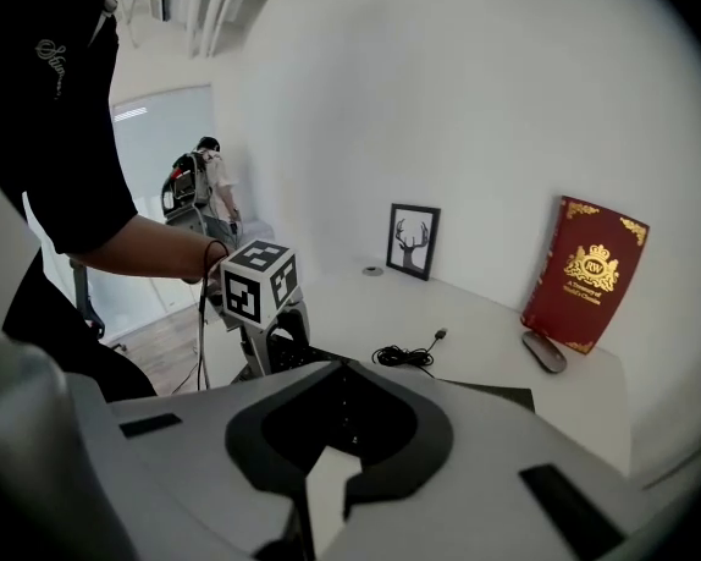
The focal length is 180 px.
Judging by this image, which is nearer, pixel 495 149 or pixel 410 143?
pixel 495 149

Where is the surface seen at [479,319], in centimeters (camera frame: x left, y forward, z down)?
(-28.0, 35.4, 8.7)

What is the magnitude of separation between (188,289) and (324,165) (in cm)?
213.4

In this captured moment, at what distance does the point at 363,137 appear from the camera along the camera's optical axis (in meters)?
0.507

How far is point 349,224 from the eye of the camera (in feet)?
2.381

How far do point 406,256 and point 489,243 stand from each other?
23.6cm

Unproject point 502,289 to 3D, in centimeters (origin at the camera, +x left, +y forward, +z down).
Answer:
(-36.5, 37.3, 2.3)

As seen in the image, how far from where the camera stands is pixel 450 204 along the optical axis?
0.405m

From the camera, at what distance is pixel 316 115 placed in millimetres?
613

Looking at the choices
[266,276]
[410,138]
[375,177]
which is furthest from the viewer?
[375,177]

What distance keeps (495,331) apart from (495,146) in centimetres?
38.4

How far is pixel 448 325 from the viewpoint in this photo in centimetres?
35.1

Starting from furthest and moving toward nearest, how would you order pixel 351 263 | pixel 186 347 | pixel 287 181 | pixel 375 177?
pixel 186 347 → pixel 287 181 → pixel 351 263 → pixel 375 177

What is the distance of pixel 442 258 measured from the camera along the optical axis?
478mm

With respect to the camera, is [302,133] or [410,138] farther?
[302,133]

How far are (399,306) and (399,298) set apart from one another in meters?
0.032

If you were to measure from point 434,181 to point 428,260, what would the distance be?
0.697ft

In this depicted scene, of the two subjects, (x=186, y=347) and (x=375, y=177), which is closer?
(x=375, y=177)

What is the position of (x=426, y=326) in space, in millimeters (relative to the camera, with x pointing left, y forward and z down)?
(-154, 355, 94)

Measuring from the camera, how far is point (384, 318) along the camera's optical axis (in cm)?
39.0

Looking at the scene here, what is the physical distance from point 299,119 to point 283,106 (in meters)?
0.221

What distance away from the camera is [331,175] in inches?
27.47

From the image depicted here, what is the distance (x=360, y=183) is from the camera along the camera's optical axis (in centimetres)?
59.9
